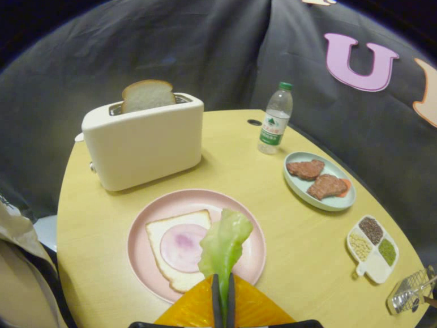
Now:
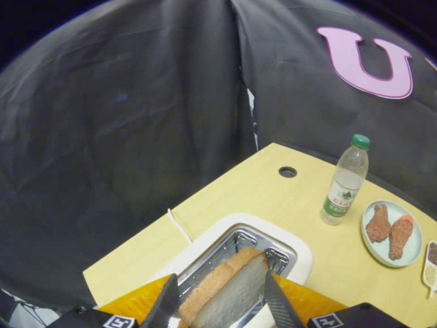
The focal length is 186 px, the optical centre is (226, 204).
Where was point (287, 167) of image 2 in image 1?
[256, 120]
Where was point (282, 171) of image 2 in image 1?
[250, 121]
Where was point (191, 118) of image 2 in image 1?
[204, 75]
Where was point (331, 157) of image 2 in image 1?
[303, 130]
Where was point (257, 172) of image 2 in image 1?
[230, 116]
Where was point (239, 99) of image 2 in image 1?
[248, 74]
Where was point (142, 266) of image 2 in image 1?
hidden
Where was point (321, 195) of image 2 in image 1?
hidden
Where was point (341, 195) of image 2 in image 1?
[267, 121]
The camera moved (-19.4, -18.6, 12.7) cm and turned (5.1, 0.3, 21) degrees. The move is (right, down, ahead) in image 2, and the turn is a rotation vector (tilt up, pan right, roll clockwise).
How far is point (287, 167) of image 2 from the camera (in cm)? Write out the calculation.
Same point in image 1: (256, 120)
Lens distortion: too large to triangulate
Estimated depth ~ 52.6 cm
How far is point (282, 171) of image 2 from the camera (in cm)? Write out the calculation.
Same point in image 1: (250, 121)
Lens distortion: too large to triangulate
Estimated depth ~ 51.9 cm
